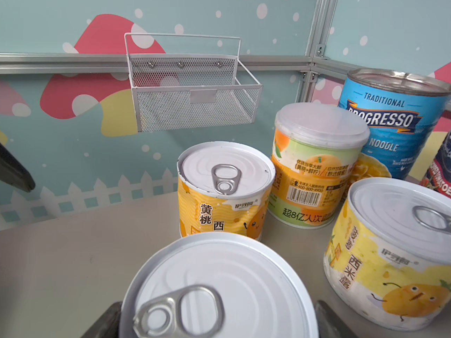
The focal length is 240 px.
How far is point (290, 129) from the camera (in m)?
0.19
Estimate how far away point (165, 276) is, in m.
0.10
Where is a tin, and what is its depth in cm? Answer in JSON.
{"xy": [410, 245], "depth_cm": 12.7}
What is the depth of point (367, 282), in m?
0.15
